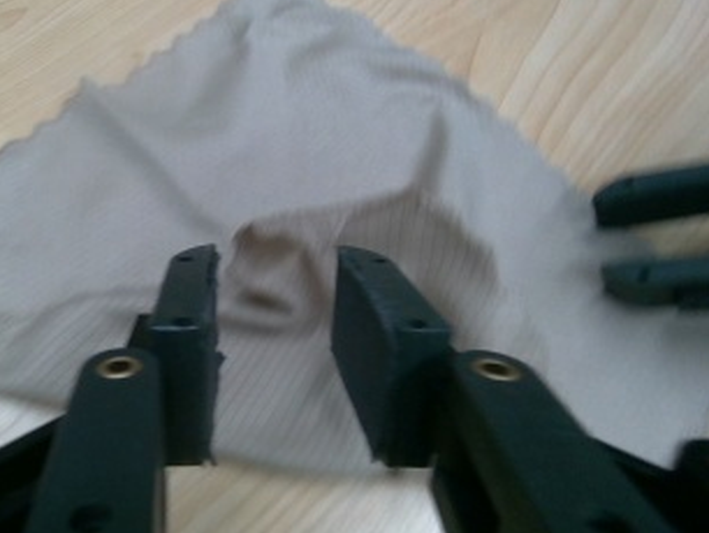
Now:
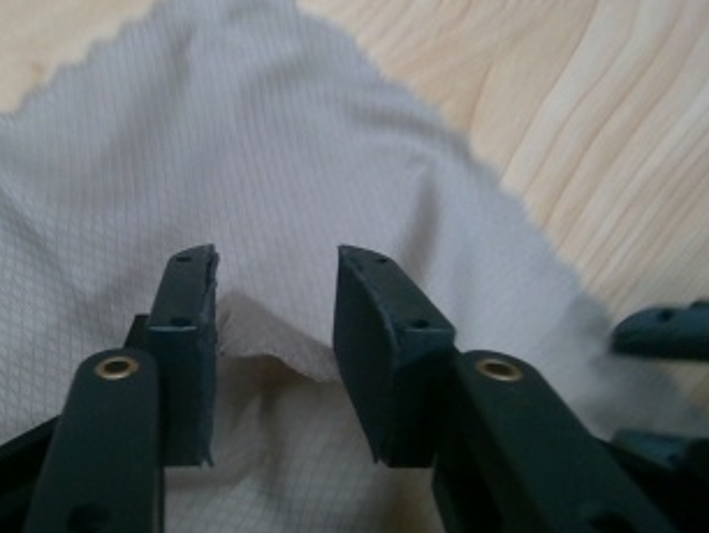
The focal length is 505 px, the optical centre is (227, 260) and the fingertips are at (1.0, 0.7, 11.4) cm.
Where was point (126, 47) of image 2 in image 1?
[200, 37]
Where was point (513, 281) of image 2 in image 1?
[512, 181]
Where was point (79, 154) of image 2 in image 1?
[172, 107]
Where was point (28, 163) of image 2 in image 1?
[137, 115]
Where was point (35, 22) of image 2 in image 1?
[133, 25]
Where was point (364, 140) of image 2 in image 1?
[385, 88]
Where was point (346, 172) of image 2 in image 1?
[373, 111]
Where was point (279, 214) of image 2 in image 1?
[324, 141]
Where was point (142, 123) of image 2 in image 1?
[215, 87]
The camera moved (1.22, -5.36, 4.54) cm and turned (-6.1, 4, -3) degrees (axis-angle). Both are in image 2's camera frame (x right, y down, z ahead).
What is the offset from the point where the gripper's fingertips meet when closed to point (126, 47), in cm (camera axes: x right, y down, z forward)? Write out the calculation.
Match in image 1: (200, 37)
Lens distortion: small
With the camera's turn undone = (200, 37) rotated by (6.1, -4, 3) degrees = (176, -34)
Disparity in y = -34 - 47 = -81 px
Pixels from centre = -34 - 260 = -294 px
Depth = (focal length * move down - pixels from centre * move ahead) / disparity = (505 * (-5.36) - (-294) * 4.54) / (-81) = (-2706.8 - (-1334.76)) / (-81) = -1372.04 / (-81) = 16.9 cm
Right of the camera = (x - centre x) * depth / focal length = (126 - 227) * 16.9 / 505 = -3.4 cm
Down from the camera = (y - centre y) * depth / focal length = (47 - 260) * 16.9 / 505 = -7.1 cm
Offset = (right, down, depth) - fingertips = (-3.4, -7.1, 16.9) - (1.0, 0.7, 11.4) = (-4.4, -7.8, 5.5) cm
Between the fingers? no
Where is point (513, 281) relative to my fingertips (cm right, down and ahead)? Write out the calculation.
Match in image 1: (512, 181)
Lens distortion: small
With the camera's turn undone = (512, 181) rotated by (6.1, -4, 3) degrees = (477, 143)
Disparity in y = 143 - 281 = -138 px
Pixels from centre = 143 - 260 = -117 px
Depth = (focal length * move down - pixels from centre * move ahead) / disparity = (505 * (-5.36) - (-117) * 4.54) / (-138) = (-2706.8 - (-531.18)) / (-138) = -2175.62 / (-138) = 15.8 cm
Right of the camera = (x - centre x) * depth / focal length = (513 - 227) * 15.8 / 505 = 8.9 cm
Down from the camera = (y - centre y) * depth / focal length = (281 - 260) * 15.8 / 505 = 0.7 cm
Offset = (right, down, depth) - fingertips = (8.9, 0.7, 15.8) - (1.0, 0.7, 11.4) = (7.9, 0.0, 4.4) cm
Between the fingers? no
